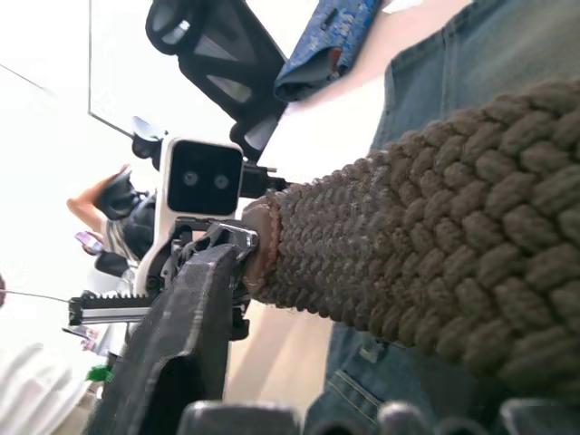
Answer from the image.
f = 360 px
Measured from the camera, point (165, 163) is one hundred ninety-seven millimetres away.
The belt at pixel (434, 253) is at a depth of sixty-five millimetres.
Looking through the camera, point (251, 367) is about three hundred twenty-seven millimetres away.
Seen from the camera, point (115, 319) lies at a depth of one hundred fifty-nine millimetres.
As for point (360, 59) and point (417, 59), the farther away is point (360, 59).
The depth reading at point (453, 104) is two hundred sixty-seven millimetres.
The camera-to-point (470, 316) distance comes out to fifty-eight millimetres.
